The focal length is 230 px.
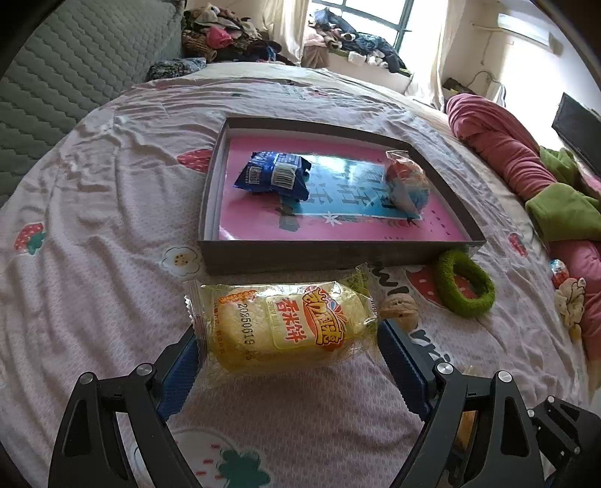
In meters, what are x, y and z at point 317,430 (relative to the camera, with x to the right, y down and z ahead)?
(0.012, 0.100, 0.106)

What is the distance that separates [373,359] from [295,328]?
78 millimetres

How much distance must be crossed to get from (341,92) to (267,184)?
63.1 cm

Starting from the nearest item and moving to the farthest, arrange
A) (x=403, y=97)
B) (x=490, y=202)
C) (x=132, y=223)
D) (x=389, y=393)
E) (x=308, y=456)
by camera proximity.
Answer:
1. (x=308, y=456)
2. (x=389, y=393)
3. (x=132, y=223)
4. (x=490, y=202)
5. (x=403, y=97)

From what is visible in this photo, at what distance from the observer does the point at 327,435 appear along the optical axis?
4.12 inches

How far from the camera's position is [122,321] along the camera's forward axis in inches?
4.77

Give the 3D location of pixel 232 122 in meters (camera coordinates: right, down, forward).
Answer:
(-0.090, -0.188, 0.277)

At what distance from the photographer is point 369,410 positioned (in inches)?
4.61

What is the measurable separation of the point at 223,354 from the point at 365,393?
3.72 inches

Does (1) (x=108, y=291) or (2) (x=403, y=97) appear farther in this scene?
(2) (x=403, y=97)

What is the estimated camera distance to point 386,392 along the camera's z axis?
0.411 feet

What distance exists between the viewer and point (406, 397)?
0.242ft

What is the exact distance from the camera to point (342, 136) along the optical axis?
0.320 m

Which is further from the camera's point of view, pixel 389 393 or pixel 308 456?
pixel 389 393

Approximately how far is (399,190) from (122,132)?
0.438 meters

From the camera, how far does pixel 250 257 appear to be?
0.160m

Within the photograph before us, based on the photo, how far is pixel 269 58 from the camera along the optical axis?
50.24 inches

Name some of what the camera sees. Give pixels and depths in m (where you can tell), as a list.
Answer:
- round wrapped snack (407, 184): 0.219 m
- blue packet (274, 176): 0.209 m
- yellow rice-cracker pack (285, 322): 0.101 m
- red blanket roll (499, 149)
- shallow grey box (319, 255): 0.171 m
